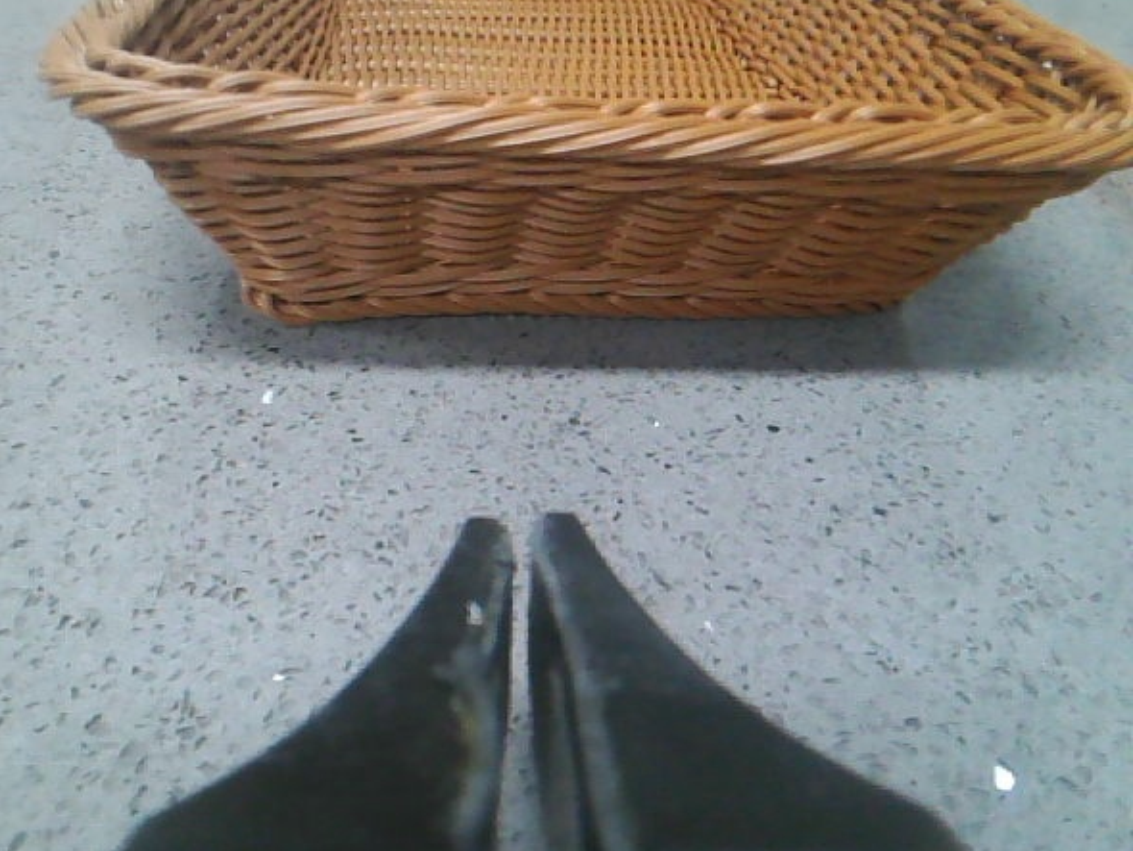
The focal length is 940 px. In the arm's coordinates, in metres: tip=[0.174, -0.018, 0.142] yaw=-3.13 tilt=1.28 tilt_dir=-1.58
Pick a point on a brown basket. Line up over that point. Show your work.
Brown basket: at (657, 127)
Spot straight below the gripper: (490, 798)
Gap right in the image ≈ 0.024 m
Gap up in the image ≈ 0.100 m
Image right, in the arm's axes = (cos(yaw), sin(yaw)) = (cos(-3.13), sin(-3.13)) = (-1.000, -0.012)
Image up, in the arm's axes = (-sin(yaw), cos(yaw)) = (0.012, -1.000)
Move = gap right × image right + gap up × image up = 0.024 × (-1.000, -0.012) + 0.100 × (0.012, -1.000) = (-0.023, -0.100) m
Target = tip + move = (0.174, -0.018) + (-0.023, -0.100) = (0.151, -0.118) m
Distance to move = √((-0.023)² + (-0.100)²) = 0.103 m
Already lined up (within 0.02 m)? 0.103 ≥ 0.02, so no
